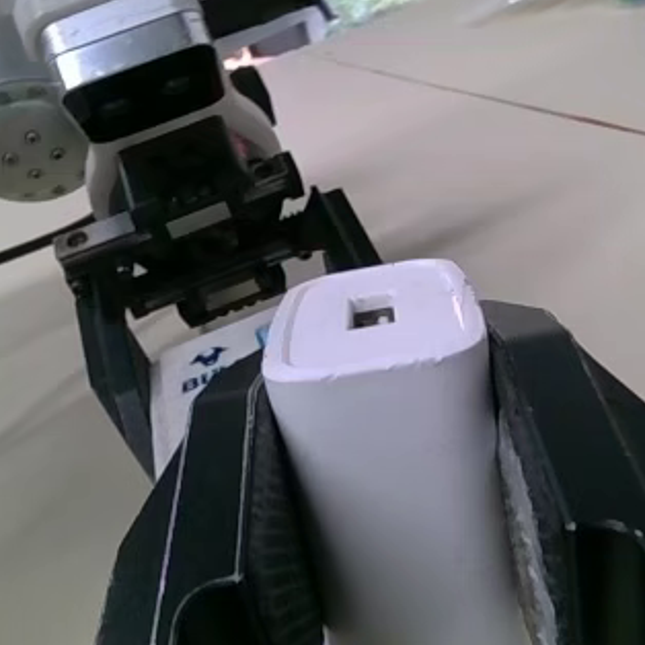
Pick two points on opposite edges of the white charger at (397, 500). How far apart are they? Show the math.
Real span ≈ 1.8 cm
Opposite edges: (314, 517), (499, 480)
Span in the image = sqrt((499 - 314)^2 + (517 - 480)^2) = 189 px
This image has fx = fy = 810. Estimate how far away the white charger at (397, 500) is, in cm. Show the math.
Distance = focal length * real span / span in the image = 810 * 1.8 / 189 = 7.7 cm
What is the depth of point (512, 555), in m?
0.080
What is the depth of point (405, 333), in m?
0.078
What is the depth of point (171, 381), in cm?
22.3
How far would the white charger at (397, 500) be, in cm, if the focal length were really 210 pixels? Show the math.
Distance = focal length * real span / span in the image = 210 * 1.8 / 189 = 2.0 cm
